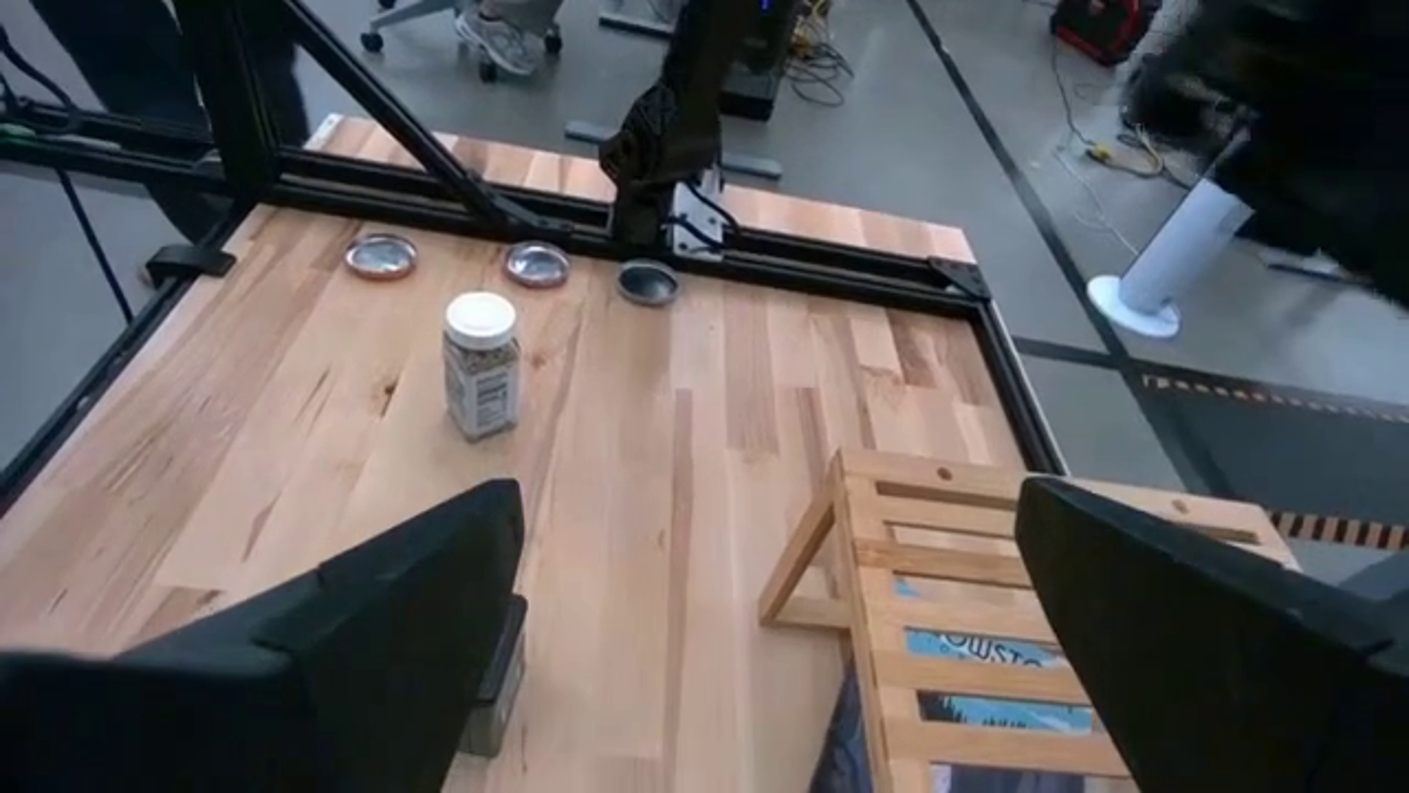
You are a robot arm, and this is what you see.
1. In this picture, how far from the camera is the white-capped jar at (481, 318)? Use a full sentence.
Seen from the camera, the white-capped jar at (481, 318) lies at a depth of 47.3 cm.
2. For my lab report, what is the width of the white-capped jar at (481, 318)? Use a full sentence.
The white-capped jar at (481, 318) is approximately 4.8 cm in width.
